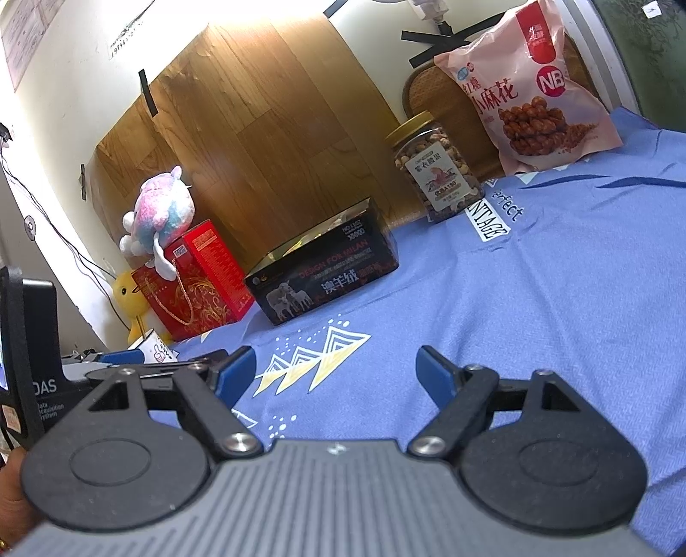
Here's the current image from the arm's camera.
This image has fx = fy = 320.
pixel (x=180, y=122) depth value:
547 mm
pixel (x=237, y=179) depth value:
586 mm
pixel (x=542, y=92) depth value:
291 mm
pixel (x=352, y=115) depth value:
496 mm
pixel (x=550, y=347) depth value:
161 mm
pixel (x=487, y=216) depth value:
360 mm
